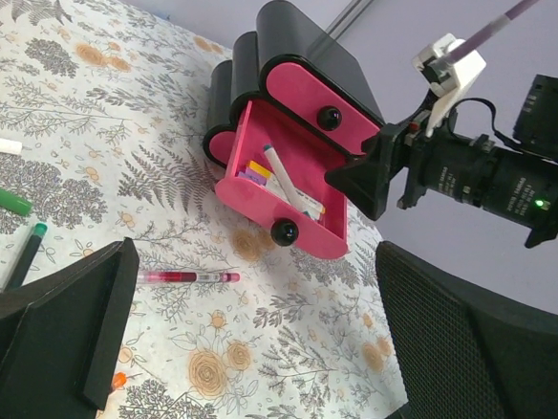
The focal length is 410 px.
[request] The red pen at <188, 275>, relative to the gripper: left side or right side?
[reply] Pretty sure it's left.
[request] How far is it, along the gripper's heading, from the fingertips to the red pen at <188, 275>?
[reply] About 4 inches, forward only.
